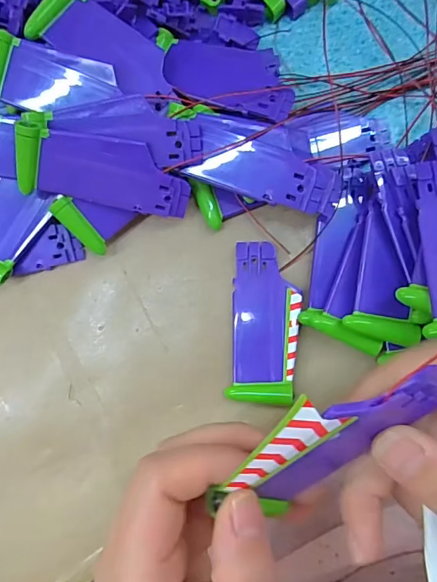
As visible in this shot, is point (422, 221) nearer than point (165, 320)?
Yes

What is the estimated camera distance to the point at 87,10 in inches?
9.28

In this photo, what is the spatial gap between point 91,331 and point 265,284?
0.107 metres

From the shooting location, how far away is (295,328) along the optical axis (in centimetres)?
24.6

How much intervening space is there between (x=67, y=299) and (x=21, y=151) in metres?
0.088

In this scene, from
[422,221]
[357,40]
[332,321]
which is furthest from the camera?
[357,40]

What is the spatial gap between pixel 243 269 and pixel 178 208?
0.166 feet

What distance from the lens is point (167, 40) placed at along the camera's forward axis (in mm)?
255

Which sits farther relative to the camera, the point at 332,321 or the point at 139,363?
the point at 139,363

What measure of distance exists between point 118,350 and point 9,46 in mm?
172

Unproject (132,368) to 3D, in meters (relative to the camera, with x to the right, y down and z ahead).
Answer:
(-0.051, 0.045, 0.261)

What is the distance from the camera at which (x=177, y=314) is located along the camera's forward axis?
0.860ft

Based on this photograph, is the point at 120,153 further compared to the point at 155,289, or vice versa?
the point at 155,289

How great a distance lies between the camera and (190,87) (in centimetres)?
25.2

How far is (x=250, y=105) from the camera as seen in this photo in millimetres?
241

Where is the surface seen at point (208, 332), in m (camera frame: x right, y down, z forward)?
(-0.006, 0.024, 0.258)

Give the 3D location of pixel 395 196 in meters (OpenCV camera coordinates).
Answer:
(0.089, -0.048, 0.223)

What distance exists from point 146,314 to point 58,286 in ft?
0.187

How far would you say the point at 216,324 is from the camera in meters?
0.258

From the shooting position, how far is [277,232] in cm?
25.7

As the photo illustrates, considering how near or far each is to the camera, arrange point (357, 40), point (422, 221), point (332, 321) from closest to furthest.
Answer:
point (422, 221), point (332, 321), point (357, 40)

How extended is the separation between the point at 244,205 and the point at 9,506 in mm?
227

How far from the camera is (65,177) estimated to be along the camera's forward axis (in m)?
0.236
